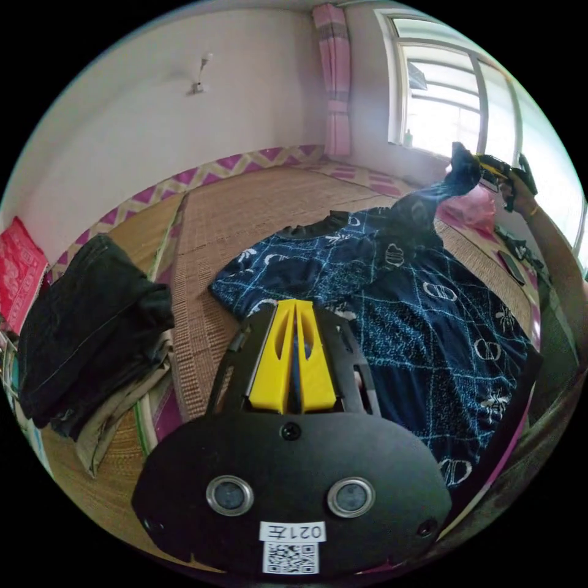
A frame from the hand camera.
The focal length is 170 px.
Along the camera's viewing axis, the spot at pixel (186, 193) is 1164 millimetres out.
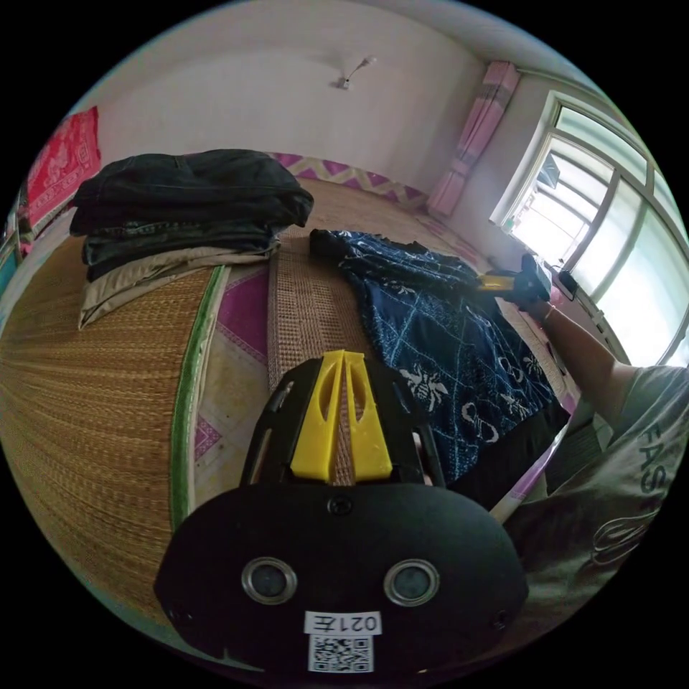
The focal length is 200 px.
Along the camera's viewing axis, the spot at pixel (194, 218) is 239 millimetres out.
